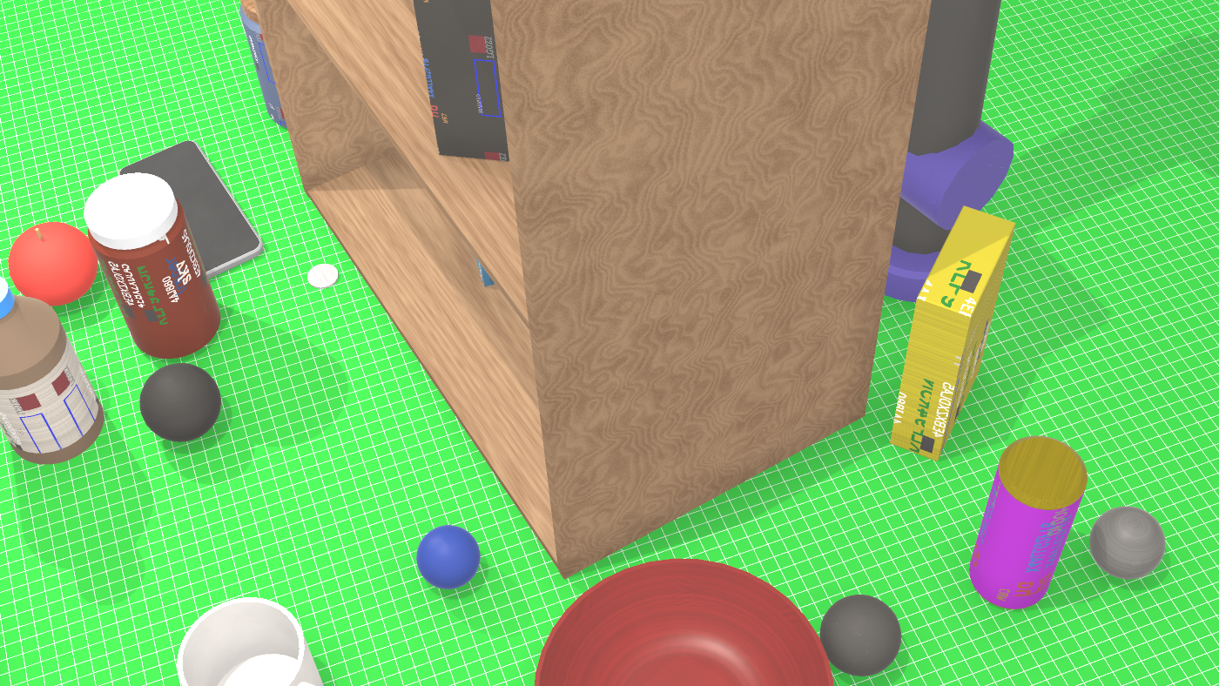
est. distance the ball at (180, 402) to the coin at (322, 276): 17.7 cm
point-to-point distance pixel (134, 272)–the box at (950, 331): 56.2 cm
viewer distance to the box at (950, 331): 103.0 cm
d(pixel (600, 661), pixel (1040, 549)): 28.7 cm
distance from camera to the ball at (180, 402): 113.4 cm
farther of pixel (1040, 549) and the coin at (322, 276): the coin at (322, 276)
pixel (721, 349) → pixel (1010, 427) length: 27.8 cm
